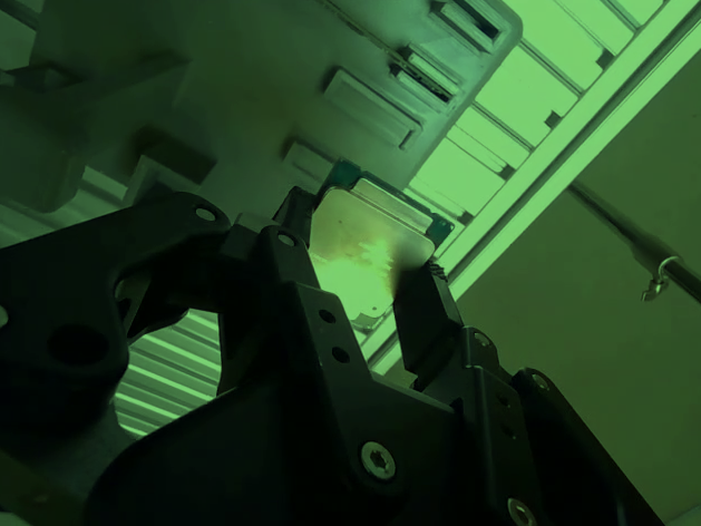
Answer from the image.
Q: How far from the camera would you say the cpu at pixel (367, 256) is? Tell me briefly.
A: Approximately 14.3 centimetres.
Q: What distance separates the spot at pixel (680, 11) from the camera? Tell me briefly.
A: I'd estimate 23.7 centimetres.
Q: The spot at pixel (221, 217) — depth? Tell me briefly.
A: Roughly 11.0 centimetres from the viewpoint.
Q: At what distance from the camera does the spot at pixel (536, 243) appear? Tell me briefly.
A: Maybe 126.9 centimetres.
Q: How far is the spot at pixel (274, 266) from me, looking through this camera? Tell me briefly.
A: 9.6 centimetres or so.
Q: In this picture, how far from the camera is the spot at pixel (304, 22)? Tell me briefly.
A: It's 23.1 centimetres away.
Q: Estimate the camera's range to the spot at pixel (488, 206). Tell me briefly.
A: The depth is 29.7 centimetres.
